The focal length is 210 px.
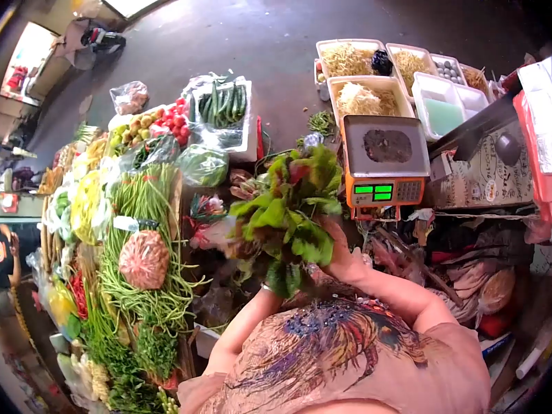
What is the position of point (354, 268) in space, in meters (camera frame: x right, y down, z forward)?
(0.152, 0.120, 0.381)

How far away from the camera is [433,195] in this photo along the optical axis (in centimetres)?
80.1

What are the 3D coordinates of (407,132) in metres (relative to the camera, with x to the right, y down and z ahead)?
(0.496, -0.278, 0.648)

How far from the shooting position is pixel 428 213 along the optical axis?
78.2 centimetres

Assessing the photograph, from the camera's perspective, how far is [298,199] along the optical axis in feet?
1.31

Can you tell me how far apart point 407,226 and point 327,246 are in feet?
2.88

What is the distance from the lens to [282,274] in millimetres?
382

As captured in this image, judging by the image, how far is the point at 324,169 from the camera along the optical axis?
370mm

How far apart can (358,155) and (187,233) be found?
68.0 cm

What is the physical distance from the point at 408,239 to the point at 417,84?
773 mm

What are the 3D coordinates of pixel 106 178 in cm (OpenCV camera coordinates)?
(-81.1, -13.7, 76.9)

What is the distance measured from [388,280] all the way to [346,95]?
78.3 centimetres

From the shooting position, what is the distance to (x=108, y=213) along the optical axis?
0.70m

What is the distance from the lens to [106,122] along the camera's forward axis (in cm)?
211.7

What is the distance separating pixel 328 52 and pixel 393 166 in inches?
27.15

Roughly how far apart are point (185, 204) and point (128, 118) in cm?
146.3

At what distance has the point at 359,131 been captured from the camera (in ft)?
2.22

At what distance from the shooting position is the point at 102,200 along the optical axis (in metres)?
0.74
